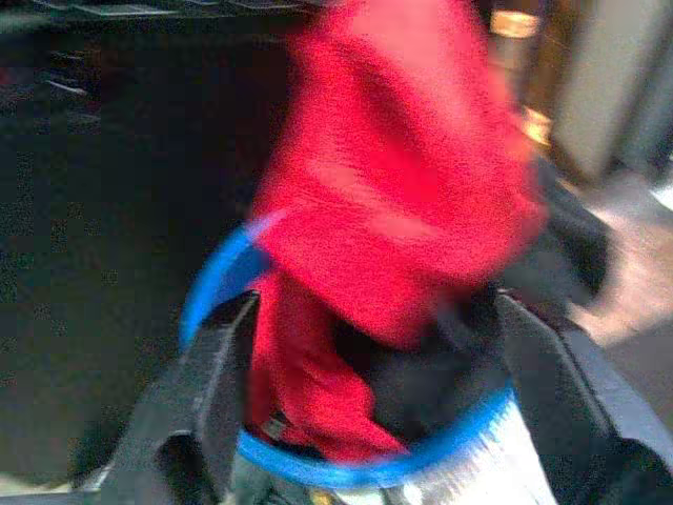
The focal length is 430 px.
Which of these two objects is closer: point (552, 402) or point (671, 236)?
point (552, 402)

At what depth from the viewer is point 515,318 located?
0.101 meters

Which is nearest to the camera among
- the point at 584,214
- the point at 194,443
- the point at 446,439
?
the point at 194,443

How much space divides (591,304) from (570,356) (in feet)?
0.781

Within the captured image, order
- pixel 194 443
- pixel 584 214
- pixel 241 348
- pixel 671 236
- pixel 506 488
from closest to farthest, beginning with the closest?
pixel 194 443 → pixel 241 348 → pixel 584 214 → pixel 506 488 → pixel 671 236

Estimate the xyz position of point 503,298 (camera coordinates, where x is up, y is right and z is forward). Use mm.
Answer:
(-13, 43, 111)

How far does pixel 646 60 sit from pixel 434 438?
0.975 meters

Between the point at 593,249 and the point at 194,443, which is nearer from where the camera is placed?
the point at 194,443

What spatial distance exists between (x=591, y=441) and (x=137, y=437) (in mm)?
74

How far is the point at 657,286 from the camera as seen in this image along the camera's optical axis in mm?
881

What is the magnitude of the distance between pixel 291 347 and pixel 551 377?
0.225 metres

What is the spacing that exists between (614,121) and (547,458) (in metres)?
1.104

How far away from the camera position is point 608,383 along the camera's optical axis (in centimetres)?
7.3

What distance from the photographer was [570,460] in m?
0.077

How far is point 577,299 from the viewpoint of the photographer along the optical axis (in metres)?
0.279

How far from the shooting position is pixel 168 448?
0.065 meters

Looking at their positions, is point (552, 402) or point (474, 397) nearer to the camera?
point (552, 402)

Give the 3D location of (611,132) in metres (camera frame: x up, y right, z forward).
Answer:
(0.266, 0.629, 0.971)

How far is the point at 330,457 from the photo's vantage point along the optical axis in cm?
27.6

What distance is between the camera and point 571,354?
80 mm

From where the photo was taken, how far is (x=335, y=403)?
28.0 centimetres

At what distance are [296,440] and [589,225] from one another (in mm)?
256

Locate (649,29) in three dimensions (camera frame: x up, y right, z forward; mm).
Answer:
(438, 625, 852)
